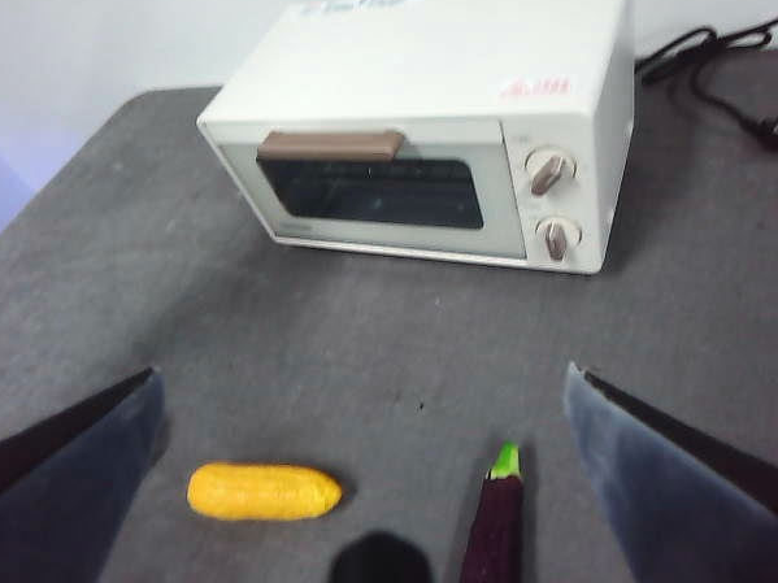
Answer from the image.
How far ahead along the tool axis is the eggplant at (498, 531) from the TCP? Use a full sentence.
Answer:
For the fingertips to be even with the eggplant at (498, 531), the arm must advance 19.7 centimetres.
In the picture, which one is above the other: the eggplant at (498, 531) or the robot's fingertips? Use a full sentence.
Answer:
In the picture, the robot's fingertips are above the eggplant at (498, 531).
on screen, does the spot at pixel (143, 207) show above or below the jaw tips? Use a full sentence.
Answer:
In the photo, the spot at pixel (143, 207) is above the jaw tips.
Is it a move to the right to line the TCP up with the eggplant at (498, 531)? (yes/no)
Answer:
yes
